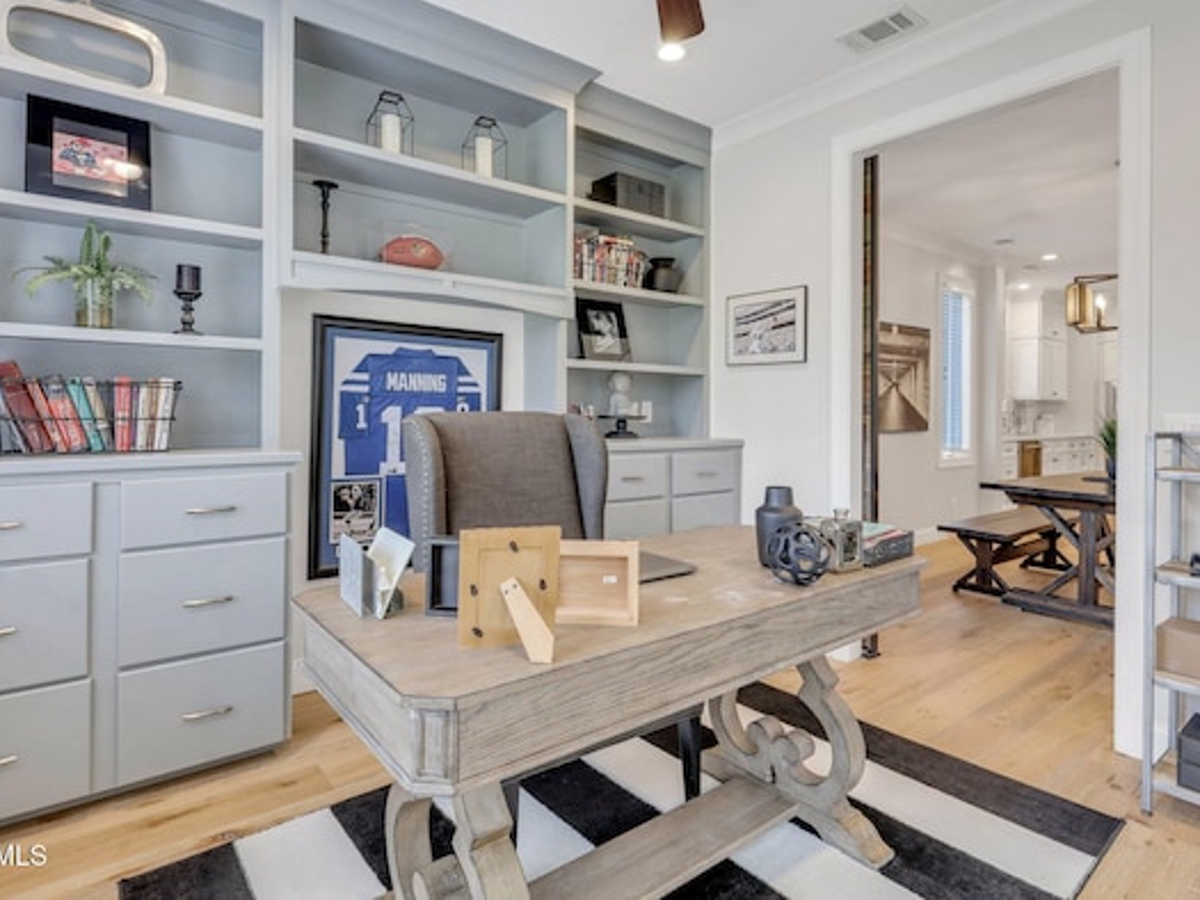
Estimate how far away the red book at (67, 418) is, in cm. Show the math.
Edge pixels: (49, 376), (81, 452)
Physical size ≈ 26.1 cm
Apparent size = √((81 − 49)² + (452 − 376)²) = 82 px
Focal length ≈ 670 px
Distance from the camera = focal length × physical size ÷ apparent size = 670 × 26.1 ÷ 82 = 213.3 cm
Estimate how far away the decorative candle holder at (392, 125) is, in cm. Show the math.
Edge pixels: (389, 89), (389, 152)
Physical size ≈ 27.4 cm
Apparent size = 152 − 89 = 63 px
Distance from the camera = focal length × physical size ÷ apparent size = 670 × 27.4 ÷ 63 = 291.4 cm
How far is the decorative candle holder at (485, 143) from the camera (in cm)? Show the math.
Edge pixels: (485, 115), (484, 176)
Physical size ≈ 30.0 cm
Apparent size = √((485 − 484)² + (176 − 115)²) = 61 px
Distance from the camera = focal length × physical size ÷ apparent size = 670 × 30.0 ÷ 61 = 329.5 cm
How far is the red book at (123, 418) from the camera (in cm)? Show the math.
Edge pixels: (124, 376), (124, 452)
Physical size ≈ 25.1 cm
Apparent size = 452 − 376 = 76 px
Distance from the camera = focal length × physical size ÷ apparent size = 670 × 25.1 ÷ 76 = 221.3 cm
